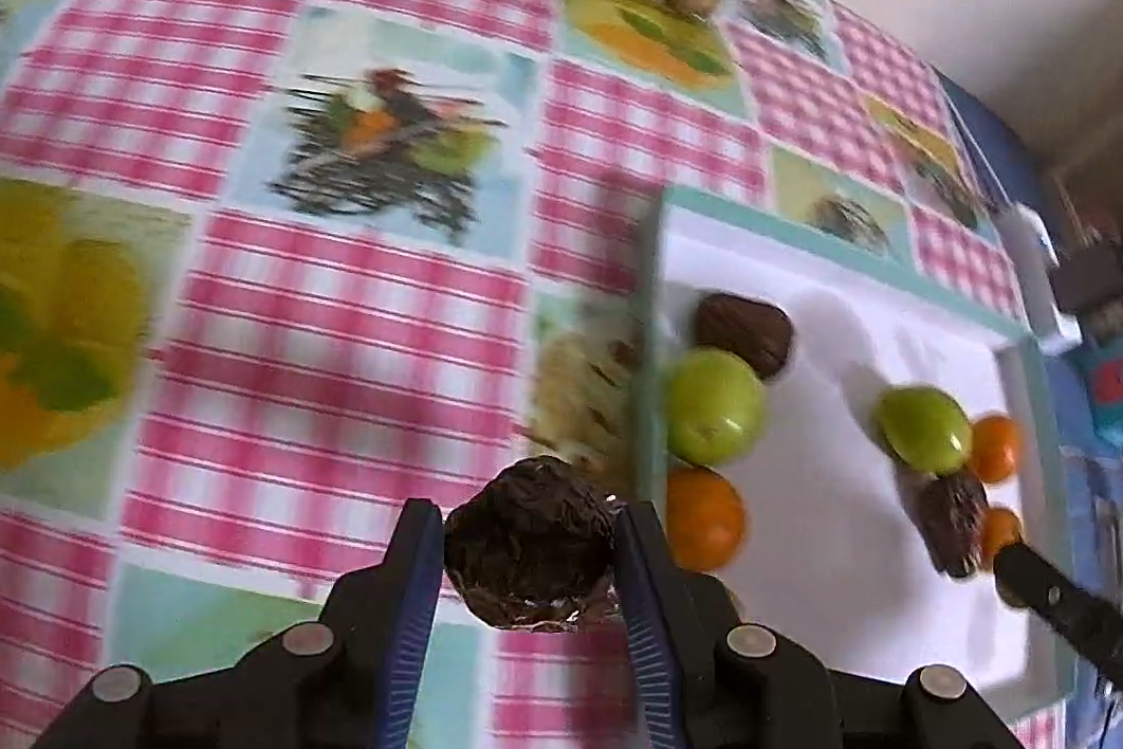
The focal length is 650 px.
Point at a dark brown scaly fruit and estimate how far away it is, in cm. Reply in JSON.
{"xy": [530, 559], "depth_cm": 11.4}
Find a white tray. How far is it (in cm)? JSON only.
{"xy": [882, 277], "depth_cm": 30.0}
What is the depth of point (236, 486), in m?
0.186
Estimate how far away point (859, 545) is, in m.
0.251
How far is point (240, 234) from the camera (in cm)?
22.0
